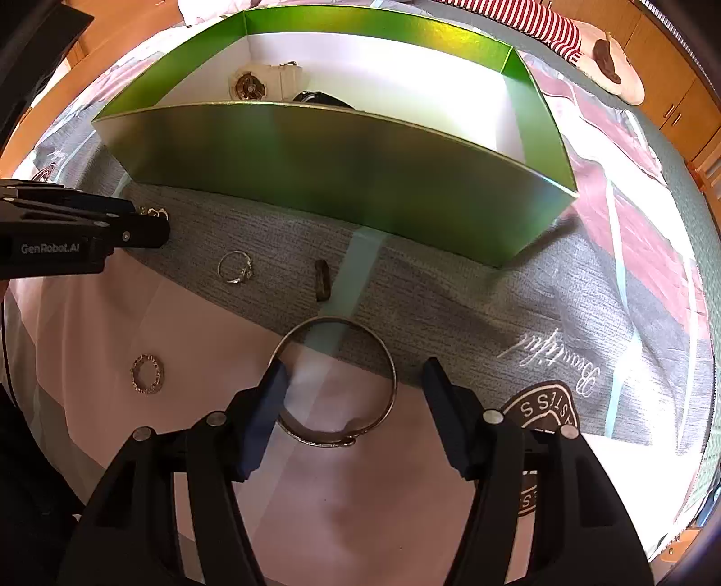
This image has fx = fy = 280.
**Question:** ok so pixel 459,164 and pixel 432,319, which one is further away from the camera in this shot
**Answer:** pixel 432,319

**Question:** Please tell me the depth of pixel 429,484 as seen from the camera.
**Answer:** 4.3 inches

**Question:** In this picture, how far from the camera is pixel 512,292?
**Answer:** 5.2 inches

